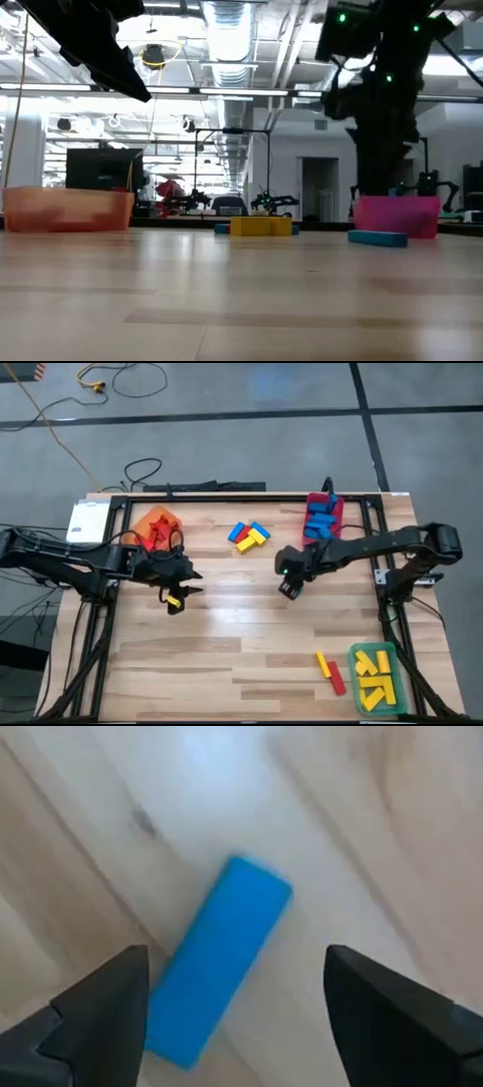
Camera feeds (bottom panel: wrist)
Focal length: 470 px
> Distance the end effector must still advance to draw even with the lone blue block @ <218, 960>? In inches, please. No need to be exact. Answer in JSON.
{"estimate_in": 2}
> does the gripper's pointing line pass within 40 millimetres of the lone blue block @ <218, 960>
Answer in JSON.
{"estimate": true}
